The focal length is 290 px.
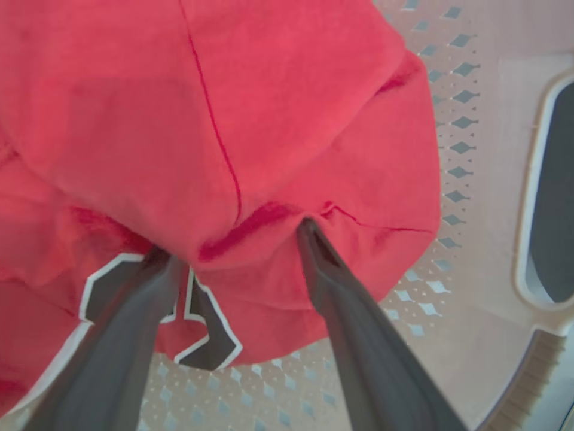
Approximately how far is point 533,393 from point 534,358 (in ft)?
0.044

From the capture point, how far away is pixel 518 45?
0.406ft

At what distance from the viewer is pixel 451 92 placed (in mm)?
148

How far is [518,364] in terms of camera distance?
132 mm

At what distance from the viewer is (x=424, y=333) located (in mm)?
156

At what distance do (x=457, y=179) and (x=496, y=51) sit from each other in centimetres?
5.8

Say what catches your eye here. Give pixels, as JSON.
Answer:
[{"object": "red clothing", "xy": [207, 108]}]

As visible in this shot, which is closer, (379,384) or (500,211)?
(379,384)

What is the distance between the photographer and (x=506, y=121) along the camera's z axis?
0.135m

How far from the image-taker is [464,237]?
154 mm

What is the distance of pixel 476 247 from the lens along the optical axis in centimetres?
15.0

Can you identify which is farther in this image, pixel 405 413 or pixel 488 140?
pixel 488 140

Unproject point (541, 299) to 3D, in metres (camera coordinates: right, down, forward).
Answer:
(0.106, 0.035, 0.130)

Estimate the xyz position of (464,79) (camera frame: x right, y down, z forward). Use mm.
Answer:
(83, -64, 143)

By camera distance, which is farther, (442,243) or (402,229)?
(442,243)

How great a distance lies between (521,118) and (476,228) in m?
0.052

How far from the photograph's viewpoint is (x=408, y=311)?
16.5 cm
